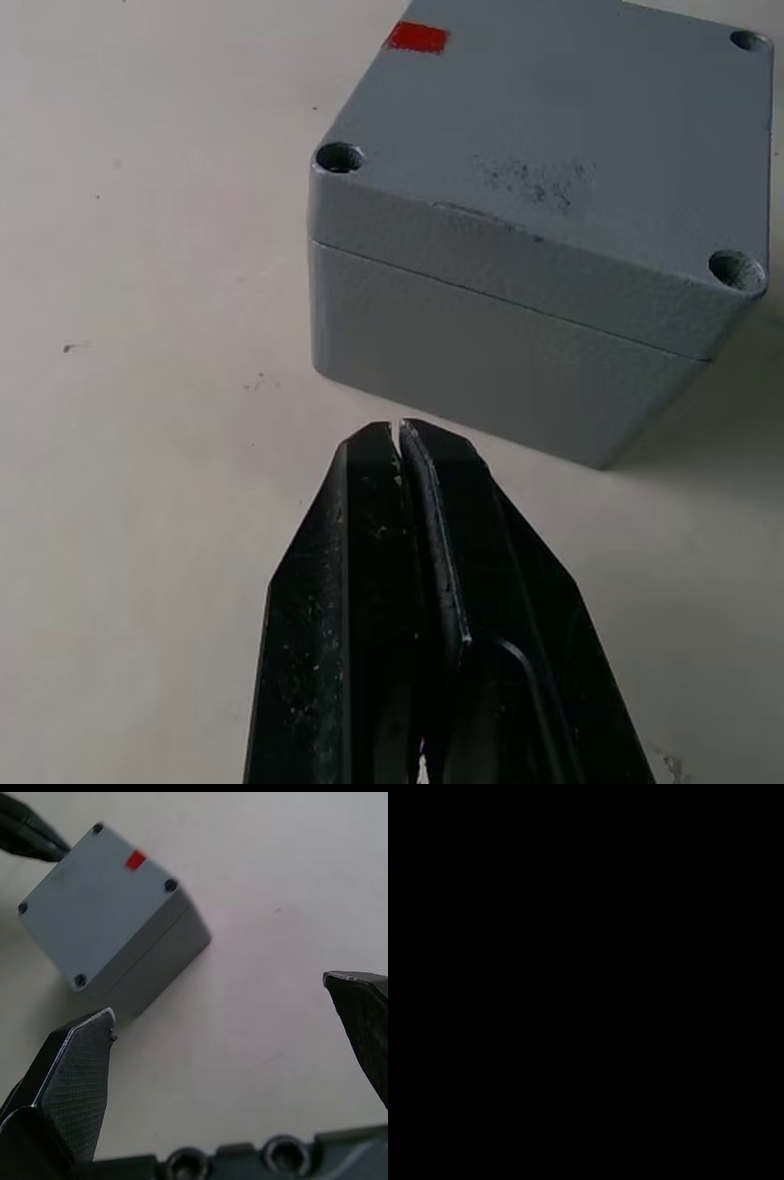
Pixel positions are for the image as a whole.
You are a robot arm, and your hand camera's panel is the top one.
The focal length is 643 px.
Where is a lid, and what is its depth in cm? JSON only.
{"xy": [558, 138], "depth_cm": 10.6}
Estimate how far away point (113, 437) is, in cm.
13.4
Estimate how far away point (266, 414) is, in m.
0.138
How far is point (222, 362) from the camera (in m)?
0.145
